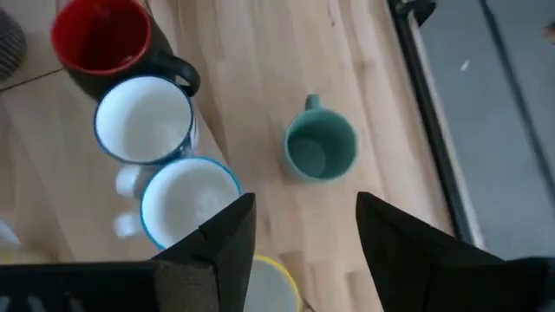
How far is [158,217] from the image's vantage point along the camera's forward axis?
0.234 metres

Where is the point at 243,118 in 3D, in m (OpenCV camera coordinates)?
(-0.059, -0.058, 0.421)

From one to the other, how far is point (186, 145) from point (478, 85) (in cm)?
177.5

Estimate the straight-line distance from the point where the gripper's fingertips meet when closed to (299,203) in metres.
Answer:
0.302

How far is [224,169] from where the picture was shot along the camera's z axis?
0.819ft

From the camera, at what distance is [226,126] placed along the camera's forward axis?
1.360 feet

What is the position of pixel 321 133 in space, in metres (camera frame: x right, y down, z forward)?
(0.053, -0.032, 0.391)

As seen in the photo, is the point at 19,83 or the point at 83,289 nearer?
the point at 83,289

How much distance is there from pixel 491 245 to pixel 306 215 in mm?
1407

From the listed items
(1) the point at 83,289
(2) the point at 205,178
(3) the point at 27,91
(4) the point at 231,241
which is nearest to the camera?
(1) the point at 83,289

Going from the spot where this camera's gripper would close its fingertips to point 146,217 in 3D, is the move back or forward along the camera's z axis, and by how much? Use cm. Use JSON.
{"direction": "forward", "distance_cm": 12.2}

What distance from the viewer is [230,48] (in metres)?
0.443

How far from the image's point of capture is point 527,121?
60.59 inches

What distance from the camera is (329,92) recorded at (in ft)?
1.488

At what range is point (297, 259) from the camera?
1.277 feet

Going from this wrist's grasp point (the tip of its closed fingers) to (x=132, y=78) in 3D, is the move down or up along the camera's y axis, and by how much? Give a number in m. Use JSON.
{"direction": "up", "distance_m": 0.090}

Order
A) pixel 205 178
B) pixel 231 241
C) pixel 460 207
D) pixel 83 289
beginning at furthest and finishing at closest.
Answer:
pixel 460 207
pixel 205 178
pixel 231 241
pixel 83 289

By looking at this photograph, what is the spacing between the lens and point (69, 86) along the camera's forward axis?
1.138ft

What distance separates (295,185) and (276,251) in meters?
0.095

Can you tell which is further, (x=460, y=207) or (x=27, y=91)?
(x=460, y=207)

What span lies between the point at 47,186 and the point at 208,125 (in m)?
0.202

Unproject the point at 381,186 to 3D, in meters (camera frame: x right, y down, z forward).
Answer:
(0.151, 0.046, 0.432)

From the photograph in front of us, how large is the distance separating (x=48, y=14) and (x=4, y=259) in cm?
34.5

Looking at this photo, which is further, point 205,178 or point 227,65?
point 227,65

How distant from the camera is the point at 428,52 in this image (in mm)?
1532

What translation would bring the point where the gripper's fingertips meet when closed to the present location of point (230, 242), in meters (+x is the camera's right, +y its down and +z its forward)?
(-0.023, 0.002, -0.043)

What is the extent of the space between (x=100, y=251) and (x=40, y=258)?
0.072 m
